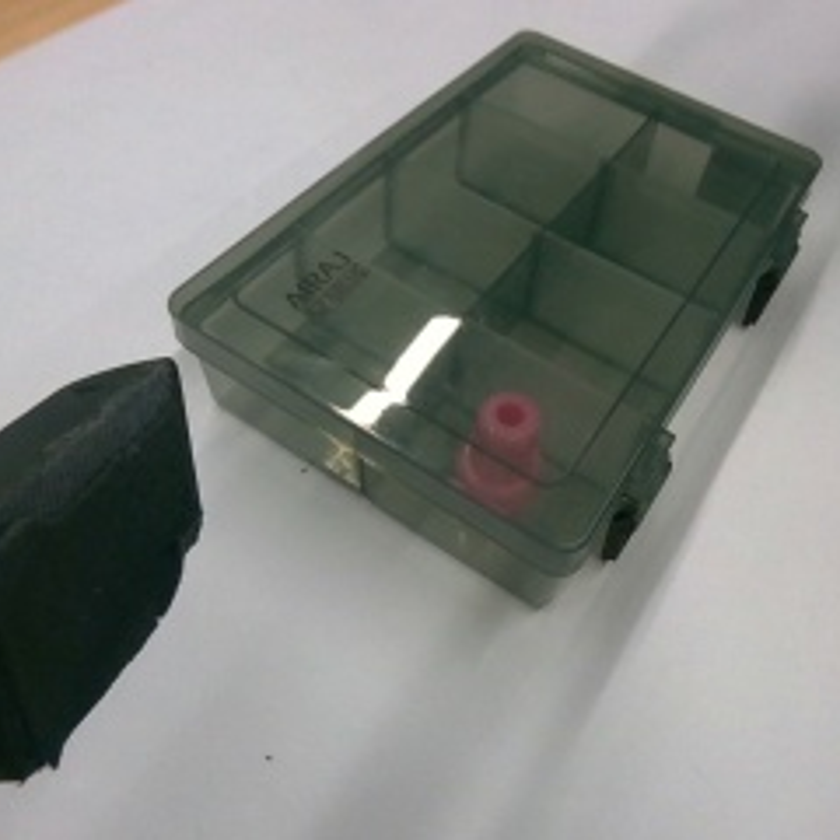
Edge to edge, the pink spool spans 0.019 meters.
